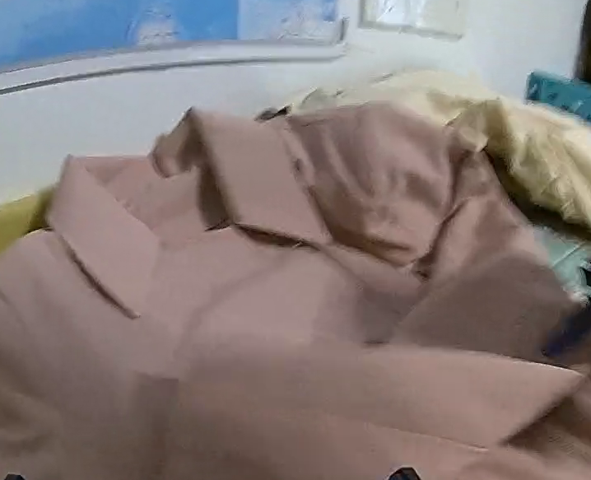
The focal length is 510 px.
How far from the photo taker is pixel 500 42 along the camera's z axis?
2.660 ft

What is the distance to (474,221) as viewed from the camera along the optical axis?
41.7 centimetres

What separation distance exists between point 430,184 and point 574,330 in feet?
0.60

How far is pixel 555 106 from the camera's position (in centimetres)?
92.0

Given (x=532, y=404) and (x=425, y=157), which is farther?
(x=425, y=157)

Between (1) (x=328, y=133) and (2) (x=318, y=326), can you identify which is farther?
(1) (x=328, y=133)

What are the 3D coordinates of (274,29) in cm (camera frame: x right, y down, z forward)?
(-1.4, -21.7, 49.1)

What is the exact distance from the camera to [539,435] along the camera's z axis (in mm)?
263

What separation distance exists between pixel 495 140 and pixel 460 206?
0.12 metres

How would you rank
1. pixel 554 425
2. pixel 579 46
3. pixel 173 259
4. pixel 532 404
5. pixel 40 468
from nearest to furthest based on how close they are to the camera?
pixel 40 468 < pixel 532 404 < pixel 554 425 < pixel 173 259 < pixel 579 46

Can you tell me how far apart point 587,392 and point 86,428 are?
0.30 meters

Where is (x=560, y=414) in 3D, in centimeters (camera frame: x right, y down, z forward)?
(17.1, 9.8, 27.6)

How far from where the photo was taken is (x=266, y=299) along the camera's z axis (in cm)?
34.0

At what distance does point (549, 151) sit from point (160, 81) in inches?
15.93

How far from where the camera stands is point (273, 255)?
0.39 m

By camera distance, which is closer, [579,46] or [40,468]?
[40,468]

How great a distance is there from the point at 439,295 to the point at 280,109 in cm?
28.4

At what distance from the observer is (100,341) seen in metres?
0.26

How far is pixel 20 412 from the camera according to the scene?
0.20m

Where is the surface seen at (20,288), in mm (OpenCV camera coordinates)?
(-160, 24, 268)

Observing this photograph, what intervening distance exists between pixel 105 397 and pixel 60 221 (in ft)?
0.52

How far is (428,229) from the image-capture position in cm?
41.7

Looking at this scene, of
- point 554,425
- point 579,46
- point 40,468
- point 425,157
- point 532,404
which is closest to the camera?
point 40,468
